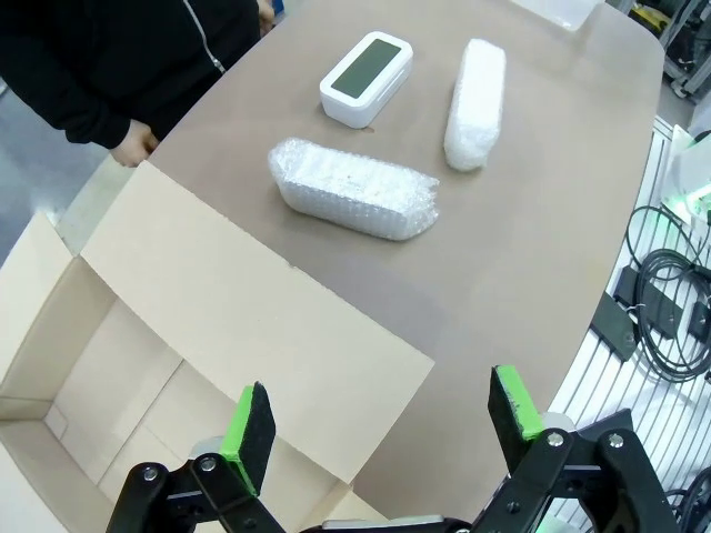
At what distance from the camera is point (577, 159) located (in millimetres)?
473

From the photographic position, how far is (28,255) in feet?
1.176

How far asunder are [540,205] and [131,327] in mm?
521

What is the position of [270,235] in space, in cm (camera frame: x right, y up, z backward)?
(-9.7, 4.0, -45.8)

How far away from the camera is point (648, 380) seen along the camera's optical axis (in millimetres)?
524

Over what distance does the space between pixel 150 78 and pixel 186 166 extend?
181 mm

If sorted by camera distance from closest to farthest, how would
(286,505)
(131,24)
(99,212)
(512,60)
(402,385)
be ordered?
(402,385)
(286,505)
(131,24)
(512,60)
(99,212)

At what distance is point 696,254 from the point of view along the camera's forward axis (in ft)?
1.873

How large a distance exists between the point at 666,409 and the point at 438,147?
579mm

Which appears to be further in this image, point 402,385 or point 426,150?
point 426,150

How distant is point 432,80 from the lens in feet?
1.674

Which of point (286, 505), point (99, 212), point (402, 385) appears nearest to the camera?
point (402, 385)

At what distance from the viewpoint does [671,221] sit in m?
0.597

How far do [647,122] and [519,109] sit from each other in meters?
0.240

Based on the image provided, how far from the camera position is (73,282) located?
1.188 ft

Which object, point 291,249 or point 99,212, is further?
point 99,212

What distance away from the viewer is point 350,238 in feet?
1.488

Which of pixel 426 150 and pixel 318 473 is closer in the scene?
pixel 318 473

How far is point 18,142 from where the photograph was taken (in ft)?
5.498

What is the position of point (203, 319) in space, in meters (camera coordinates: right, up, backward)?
(-0.127, -0.041, -0.321)

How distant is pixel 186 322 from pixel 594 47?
0.740 meters

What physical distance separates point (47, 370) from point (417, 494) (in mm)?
456

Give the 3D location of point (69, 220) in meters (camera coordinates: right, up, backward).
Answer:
(-1.304, 0.230, -1.505)
